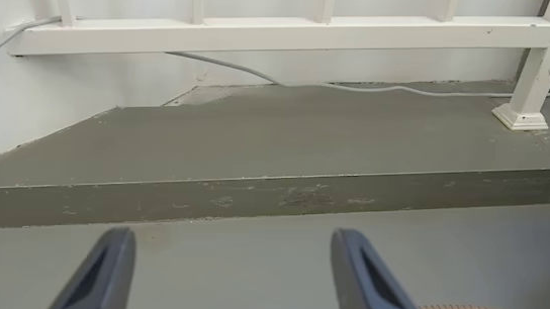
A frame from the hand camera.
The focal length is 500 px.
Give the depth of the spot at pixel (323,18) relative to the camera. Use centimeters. About 79.7 cm
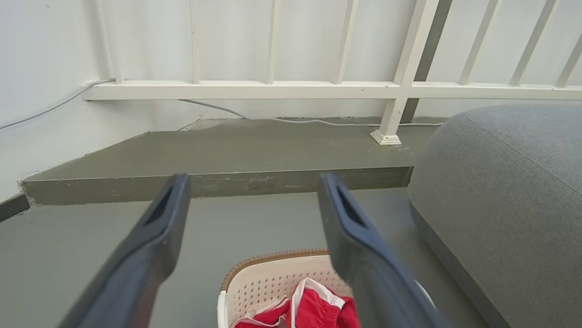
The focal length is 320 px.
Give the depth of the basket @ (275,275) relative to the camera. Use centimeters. About 53.8 cm
